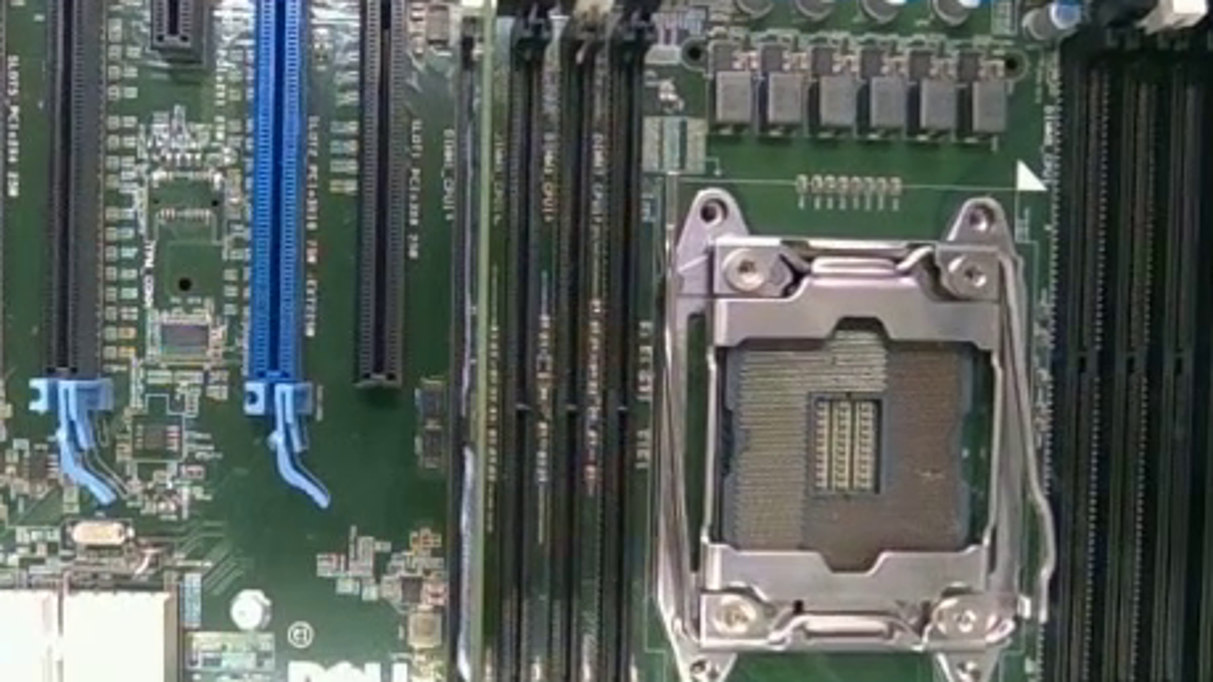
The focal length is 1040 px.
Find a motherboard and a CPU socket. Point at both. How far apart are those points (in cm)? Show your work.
Motherboard: pixel (627, 257), depth ≈ 21.2 cm
CPU socket: pixel (852, 469), depth ≈ 21.3 cm
Difference across the image ≈ 6.3 cm
Depth difference = 21.3 − 21.2 = 0.1 cm
Straight-line distance = √(difference across the image² + depth difference²) = √(6.3² + 0.1²) = 6.3 cm
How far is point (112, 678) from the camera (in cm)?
20.4
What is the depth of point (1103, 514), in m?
0.215
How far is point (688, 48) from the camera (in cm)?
21.3
